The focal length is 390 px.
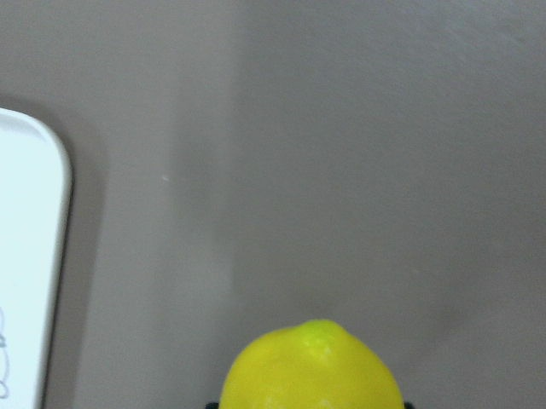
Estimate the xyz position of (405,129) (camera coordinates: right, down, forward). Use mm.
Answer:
(64, -36, 191)

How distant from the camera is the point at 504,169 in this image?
0.606 feet

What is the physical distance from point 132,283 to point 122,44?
0.134m

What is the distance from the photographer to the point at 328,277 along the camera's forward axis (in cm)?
20.6

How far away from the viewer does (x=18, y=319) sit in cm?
24.0

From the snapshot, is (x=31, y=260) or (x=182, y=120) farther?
(x=31, y=260)

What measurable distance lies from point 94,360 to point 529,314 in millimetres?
241

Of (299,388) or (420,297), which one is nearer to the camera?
(299,388)

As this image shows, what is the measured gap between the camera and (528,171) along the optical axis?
18.3cm

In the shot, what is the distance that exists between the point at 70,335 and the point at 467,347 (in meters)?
0.225

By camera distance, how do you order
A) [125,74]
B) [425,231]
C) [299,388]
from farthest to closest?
[125,74] > [425,231] > [299,388]

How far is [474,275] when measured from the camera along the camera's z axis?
192mm

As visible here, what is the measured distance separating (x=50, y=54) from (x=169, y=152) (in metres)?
0.091

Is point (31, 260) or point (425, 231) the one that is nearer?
point (425, 231)

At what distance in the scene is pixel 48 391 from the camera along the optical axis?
0.247 m

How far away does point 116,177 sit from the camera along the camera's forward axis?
22.3 cm

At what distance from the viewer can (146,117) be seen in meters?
0.216

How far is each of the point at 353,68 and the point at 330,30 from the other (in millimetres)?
22

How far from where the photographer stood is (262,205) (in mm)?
208

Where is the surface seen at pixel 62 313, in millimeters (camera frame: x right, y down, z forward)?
(-128, 67, 239)

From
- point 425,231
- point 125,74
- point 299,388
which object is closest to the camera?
point 299,388

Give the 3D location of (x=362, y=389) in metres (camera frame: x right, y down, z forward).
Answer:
(0.027, 0.057, 0.120)

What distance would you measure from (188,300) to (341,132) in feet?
0.410
